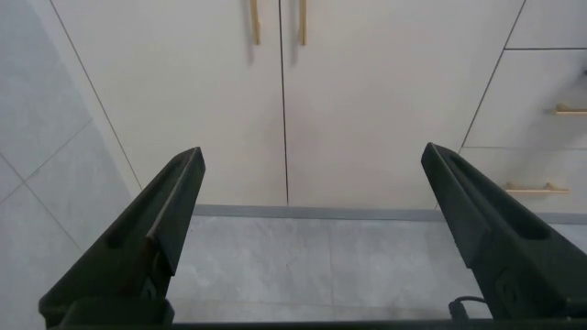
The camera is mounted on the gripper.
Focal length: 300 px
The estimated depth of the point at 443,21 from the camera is 20.1 inches.
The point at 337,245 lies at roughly 35.6 inches from the camera.
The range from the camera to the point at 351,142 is 27.5 inches.
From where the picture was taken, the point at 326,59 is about 22.2 inches away.
